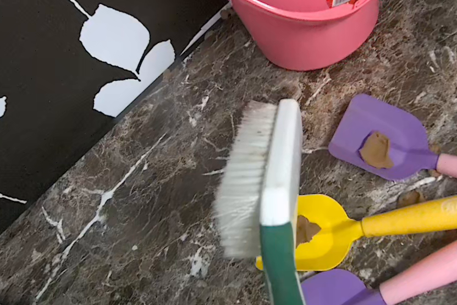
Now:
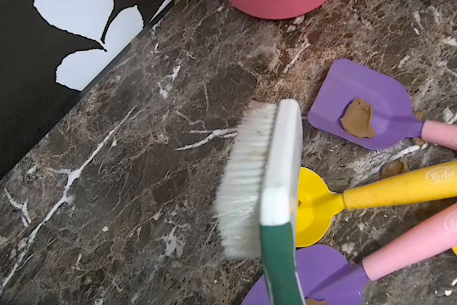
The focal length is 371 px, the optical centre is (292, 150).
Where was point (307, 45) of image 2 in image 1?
[328, 80]
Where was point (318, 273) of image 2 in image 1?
[336, 297]
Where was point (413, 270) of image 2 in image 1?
[428, 297]
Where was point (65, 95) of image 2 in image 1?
[100, 121]
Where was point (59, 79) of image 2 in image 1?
[96, 106]
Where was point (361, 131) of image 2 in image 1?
[379, 162]
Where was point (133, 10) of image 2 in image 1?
[167, 44]
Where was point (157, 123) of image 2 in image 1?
[185, 149]
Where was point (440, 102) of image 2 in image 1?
[455, 137]
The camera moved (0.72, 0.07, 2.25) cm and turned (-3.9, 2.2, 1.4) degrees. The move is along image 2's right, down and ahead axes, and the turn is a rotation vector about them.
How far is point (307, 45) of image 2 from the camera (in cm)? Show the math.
In image 1: (328, 80)
Lens distortion: small, but non-square pixels can throw off triangulation
Estimated depth: about 40.4 cm
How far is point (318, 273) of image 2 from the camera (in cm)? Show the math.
In image 1: (336, 297)
Lens distortion: small, but non-square pixels can throw off triangulation
Estimated depth: about 30.2 cm
